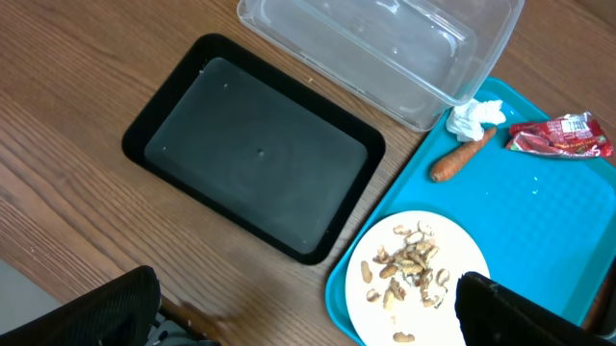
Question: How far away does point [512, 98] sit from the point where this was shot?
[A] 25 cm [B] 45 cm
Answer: B

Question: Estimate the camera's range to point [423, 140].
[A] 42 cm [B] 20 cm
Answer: A

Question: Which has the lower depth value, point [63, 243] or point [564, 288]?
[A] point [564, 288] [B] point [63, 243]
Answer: B

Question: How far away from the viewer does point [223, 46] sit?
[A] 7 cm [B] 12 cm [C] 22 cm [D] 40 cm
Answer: D

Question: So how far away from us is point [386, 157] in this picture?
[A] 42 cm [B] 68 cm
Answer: A

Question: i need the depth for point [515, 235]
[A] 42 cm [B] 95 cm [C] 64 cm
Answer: A

